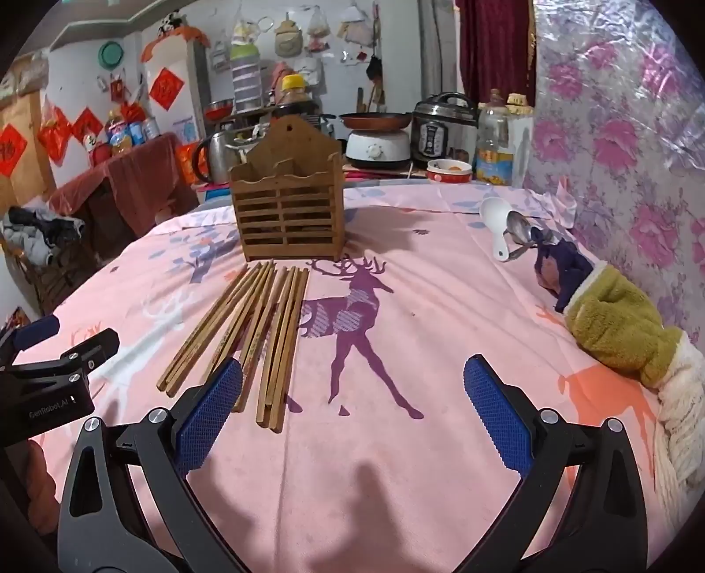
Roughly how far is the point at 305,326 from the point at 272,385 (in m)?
0.073

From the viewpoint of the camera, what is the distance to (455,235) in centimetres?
39.6

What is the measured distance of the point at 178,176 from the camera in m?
1.692

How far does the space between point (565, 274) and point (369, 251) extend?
0.806ft

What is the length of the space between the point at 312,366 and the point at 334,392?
0.032 meters

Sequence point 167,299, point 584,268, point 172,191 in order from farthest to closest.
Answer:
point 172,191 > point 167,299 > point 584,268

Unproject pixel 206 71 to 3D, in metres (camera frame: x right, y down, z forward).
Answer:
(-1.362, -1.953, 1.677)

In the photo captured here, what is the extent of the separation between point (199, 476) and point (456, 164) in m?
0.794

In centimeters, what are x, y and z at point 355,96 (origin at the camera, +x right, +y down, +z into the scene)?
(2.6, -159.0, 194.3)

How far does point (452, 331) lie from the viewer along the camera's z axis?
0.744ft

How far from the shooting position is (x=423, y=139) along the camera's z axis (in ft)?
2.577

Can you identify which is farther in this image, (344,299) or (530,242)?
(530,242)

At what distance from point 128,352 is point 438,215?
20.29 inches

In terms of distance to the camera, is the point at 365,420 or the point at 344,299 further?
the point at 344,299

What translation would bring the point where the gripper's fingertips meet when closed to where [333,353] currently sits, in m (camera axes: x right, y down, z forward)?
(-0.017, 0.023, 0.091)

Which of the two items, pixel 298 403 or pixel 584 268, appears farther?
pixel 584 268

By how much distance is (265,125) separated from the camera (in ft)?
5.629

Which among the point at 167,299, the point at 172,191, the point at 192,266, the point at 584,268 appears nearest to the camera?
the point at 584,268

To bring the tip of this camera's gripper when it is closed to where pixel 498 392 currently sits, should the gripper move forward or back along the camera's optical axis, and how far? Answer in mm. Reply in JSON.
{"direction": "back", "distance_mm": 51}

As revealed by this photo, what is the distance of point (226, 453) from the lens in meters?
0.142

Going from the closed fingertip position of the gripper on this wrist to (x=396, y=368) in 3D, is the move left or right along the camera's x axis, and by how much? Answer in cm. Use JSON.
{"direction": "right", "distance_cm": 3.3}

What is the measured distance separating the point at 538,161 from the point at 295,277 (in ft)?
2.110

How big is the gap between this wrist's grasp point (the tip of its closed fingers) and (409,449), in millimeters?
78

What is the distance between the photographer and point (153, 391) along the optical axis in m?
0.178

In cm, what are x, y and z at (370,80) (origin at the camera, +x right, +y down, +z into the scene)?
(15.1, -168.6, 182.7)

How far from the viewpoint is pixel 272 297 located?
28.6cm

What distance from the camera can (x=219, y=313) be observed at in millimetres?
269
